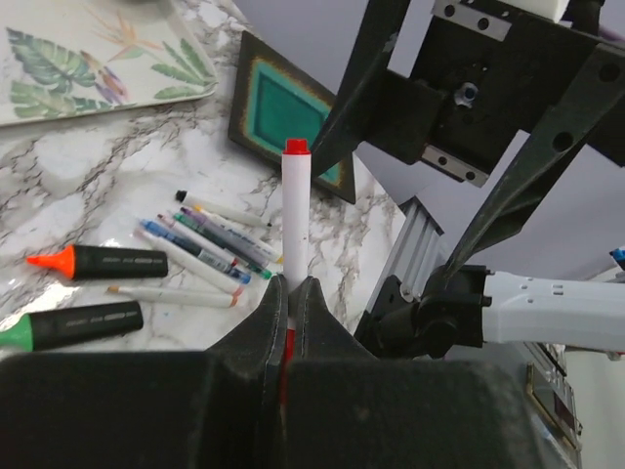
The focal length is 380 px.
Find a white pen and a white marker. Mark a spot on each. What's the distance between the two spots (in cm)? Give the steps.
White pen: pixel (142, 293), depth ≈ 30.9 cm
White marker: pixel (177, 254), depth ≈ 34.2 cm
Offset in the image plane ≈ 3.5 cm
Depth offset = 34.2 - 30.9 = 3.3 cm
Total distance = √(offset in the image plane² + depth offset²) = √(3.5² + 3.3²) = 4.8 cm
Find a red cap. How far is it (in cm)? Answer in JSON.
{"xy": [296, 146], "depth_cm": 12.7}
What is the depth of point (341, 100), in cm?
20.9
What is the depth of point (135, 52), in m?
0.409
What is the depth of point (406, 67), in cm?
58.5
